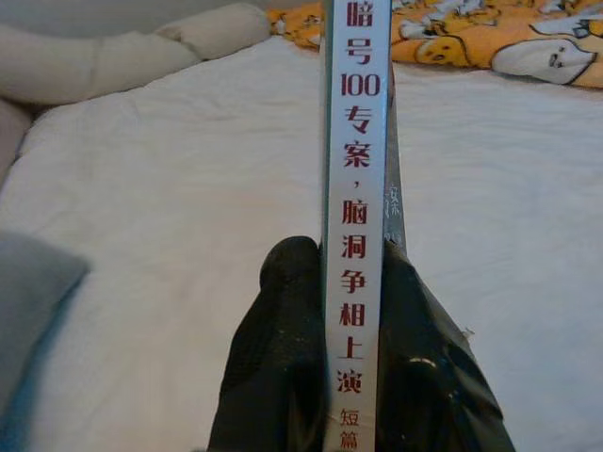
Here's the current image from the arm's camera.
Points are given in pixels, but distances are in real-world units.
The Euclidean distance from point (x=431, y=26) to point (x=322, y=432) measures 87.8 centimeters.
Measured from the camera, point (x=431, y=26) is 77.3 centimeters away.
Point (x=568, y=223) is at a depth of 39.3 centimeters.
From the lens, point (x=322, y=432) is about 6.8 centimeters away.
